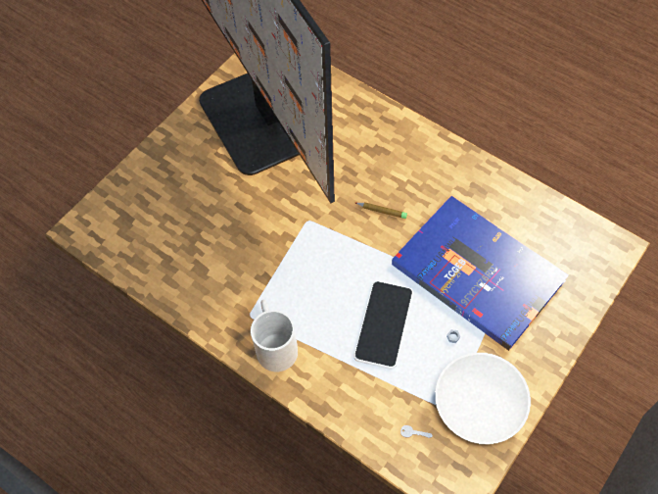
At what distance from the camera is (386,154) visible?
1532 millimetres

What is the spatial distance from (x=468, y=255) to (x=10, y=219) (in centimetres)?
136.8

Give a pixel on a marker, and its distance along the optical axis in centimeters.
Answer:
(383, 210), 146.1 centimeters

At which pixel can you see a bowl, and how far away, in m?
[483, 398], 1.294 m

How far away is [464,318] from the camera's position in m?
1.36

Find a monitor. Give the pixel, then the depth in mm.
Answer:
(279, 81), 1299 mm

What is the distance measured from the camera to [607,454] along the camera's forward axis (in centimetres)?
188.3

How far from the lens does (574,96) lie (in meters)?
2.39

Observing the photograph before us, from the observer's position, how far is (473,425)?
50.11 inches

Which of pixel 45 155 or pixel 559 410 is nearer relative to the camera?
pixel 559 410

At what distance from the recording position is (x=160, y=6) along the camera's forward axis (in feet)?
8.53

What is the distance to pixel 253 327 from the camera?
126.8 cm

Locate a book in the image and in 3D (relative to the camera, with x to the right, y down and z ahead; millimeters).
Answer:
[480, 271], at (255, 42, 1385)

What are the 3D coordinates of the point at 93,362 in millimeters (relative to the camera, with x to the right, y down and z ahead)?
(-571, 279, 2024)

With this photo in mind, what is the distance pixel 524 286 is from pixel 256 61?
584mm

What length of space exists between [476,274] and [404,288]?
12.2 centimetres

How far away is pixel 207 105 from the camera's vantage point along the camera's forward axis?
158.4 centimetres

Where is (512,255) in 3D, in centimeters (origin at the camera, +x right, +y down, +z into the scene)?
(31.3, 1.4, 139.9)

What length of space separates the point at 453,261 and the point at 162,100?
1.31m

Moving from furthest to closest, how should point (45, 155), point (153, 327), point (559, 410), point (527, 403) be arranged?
point (45, 155)
point (153, 327)
point (559, 410)
point (527, 403)

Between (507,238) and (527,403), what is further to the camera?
(507,238)
